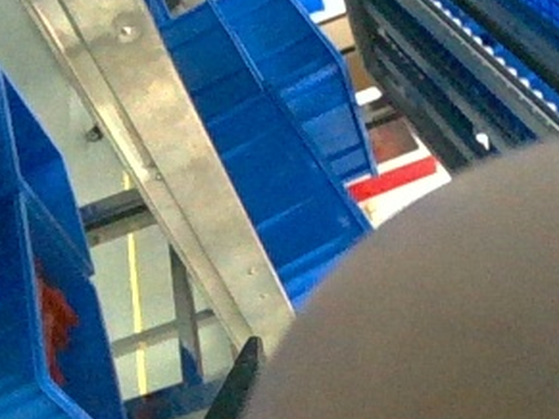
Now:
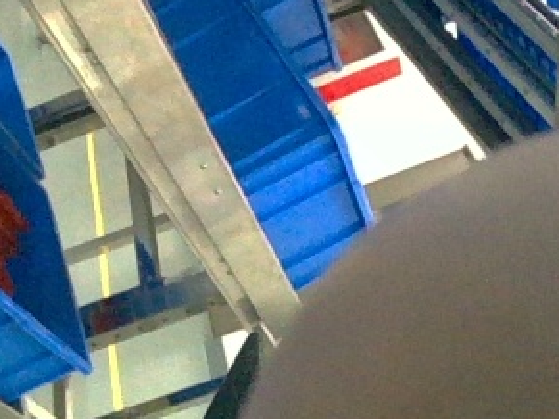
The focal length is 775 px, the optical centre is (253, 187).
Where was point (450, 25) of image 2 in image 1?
[481, 137]
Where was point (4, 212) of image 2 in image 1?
[57, 307]
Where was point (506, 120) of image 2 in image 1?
hidden
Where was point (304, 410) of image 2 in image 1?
on the gripper
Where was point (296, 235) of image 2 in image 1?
hidden
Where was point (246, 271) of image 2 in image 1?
hidden
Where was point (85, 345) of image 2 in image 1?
out of view
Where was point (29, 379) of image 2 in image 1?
out of view
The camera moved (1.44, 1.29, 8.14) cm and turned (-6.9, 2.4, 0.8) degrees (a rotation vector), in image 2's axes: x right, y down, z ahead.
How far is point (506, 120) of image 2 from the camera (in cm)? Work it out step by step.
In image 1: hidden, so can't triangulate
Depth by eye: about 126.5 cm
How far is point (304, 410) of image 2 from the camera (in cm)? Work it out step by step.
In image 1: it moves with the camera, so can't triangulate
Depth by eye: about 7.0 cm
